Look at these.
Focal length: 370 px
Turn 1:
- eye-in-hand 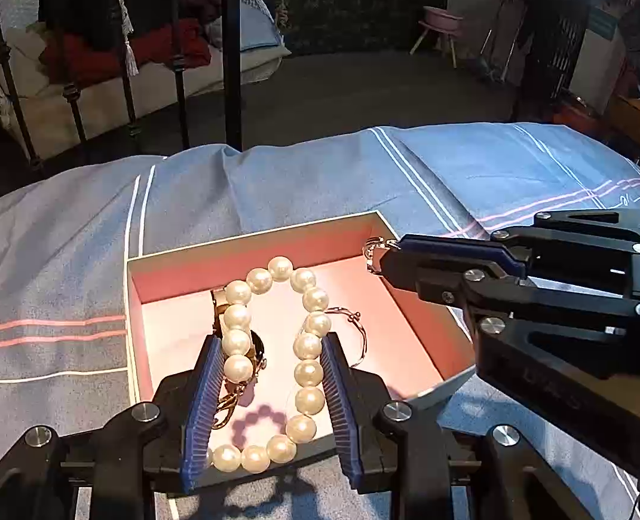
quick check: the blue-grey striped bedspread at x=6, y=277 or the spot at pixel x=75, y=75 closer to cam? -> the blue-grey striped bedspread at x=6, y=277
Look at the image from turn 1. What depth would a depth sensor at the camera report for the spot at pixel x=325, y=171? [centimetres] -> 39.6 centimeters
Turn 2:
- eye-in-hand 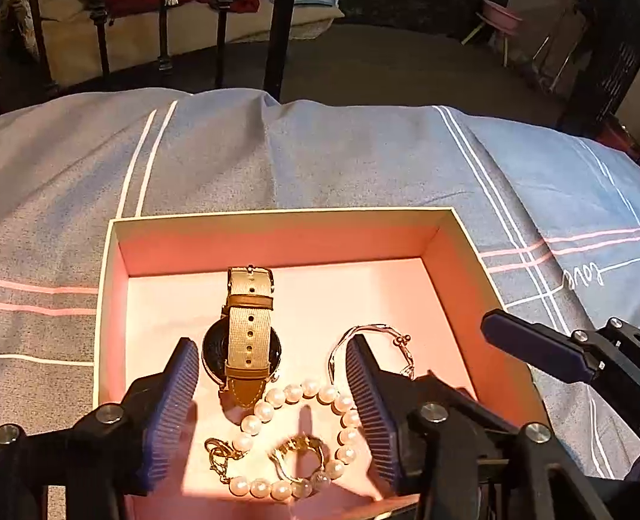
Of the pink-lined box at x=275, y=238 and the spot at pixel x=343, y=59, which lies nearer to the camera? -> the pink-lined box at x=275, y=238
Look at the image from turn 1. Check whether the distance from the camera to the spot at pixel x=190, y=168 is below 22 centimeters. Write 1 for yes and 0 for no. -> 0
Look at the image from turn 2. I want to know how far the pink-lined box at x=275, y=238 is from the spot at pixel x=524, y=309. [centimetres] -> 19.0 centimeters
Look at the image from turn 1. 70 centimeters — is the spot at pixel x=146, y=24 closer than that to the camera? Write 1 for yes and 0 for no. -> 0
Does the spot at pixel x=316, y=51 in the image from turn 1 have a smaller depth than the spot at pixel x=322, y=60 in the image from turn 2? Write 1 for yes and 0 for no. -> 0
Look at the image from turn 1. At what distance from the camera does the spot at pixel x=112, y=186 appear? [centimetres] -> 32.9 centimeters
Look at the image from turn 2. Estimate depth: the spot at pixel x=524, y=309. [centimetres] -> 24.4 centimeters
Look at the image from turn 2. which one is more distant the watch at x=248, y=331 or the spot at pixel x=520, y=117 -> the spot at pixel x=520, y=117
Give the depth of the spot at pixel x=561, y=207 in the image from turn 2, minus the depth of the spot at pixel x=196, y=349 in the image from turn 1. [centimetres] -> 8.9 centimeters
